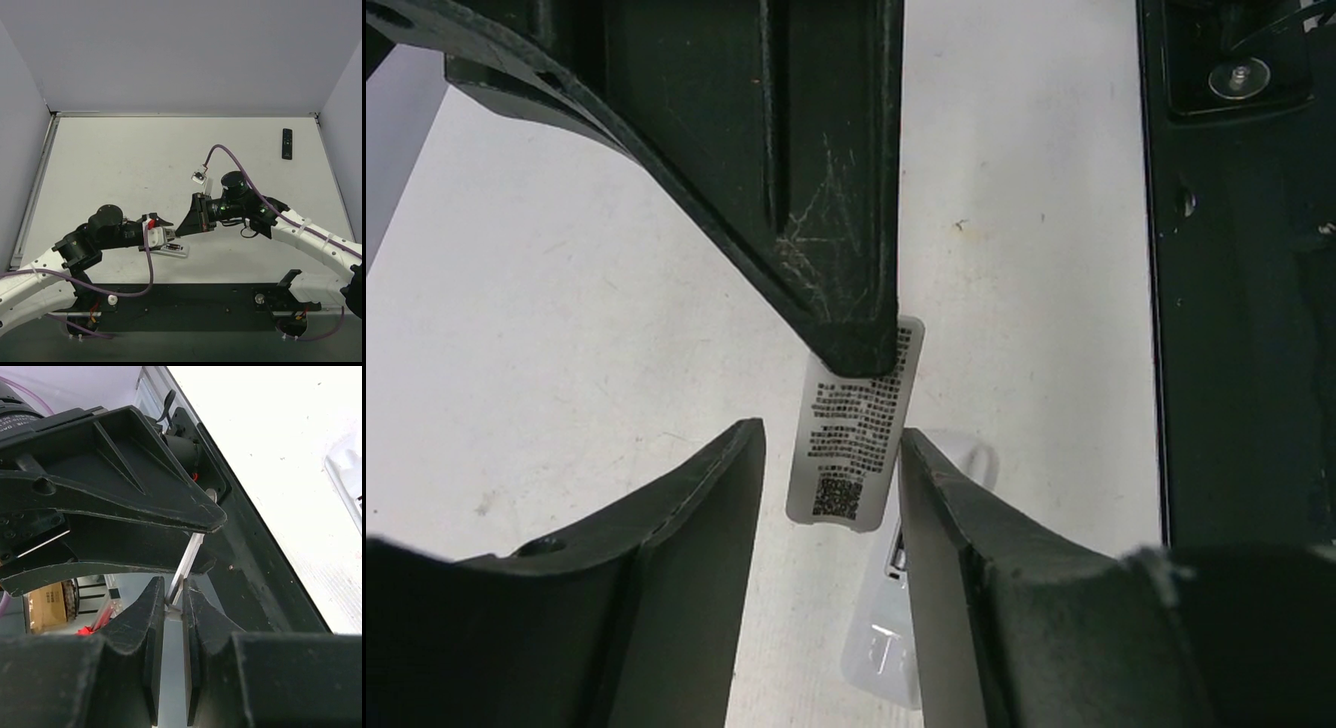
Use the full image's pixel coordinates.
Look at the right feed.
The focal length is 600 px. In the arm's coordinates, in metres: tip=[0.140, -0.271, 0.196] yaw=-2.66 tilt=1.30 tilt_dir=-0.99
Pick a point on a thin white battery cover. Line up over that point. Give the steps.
Thin white battery cover: at (851, 432)
Going straight down, the gripper lands at: (828, 439)
Error right in the picture ≈ 0.010 m
Error up in the picture ≈ -0.002 m
Picture right, in the arm's axes = (cos(yaw), sin(yaw)) = (cos(-2.66), sin(-2.66)) = (-0.886, -0.463)
Picture up, in the arm's axes = (-sin(yaw), cos(yaw)) = (0.463, -0.886)
Move = error right × picture right + error up × picture up = 0.010 × (-0.886, -0.463) + (-0.002) × (0.463, -0.886) = (-0.010, -0.003) m
Target = tip + move = (0.140, -0.271) + (-0.010, -0.003) = (0.130, -0.274) m
Length of the move = √((-0.010)² + (-0.003)²) = 0.010 m
Lined up before moving (within 0.02 m)? 0.010 < 0.02, so yes
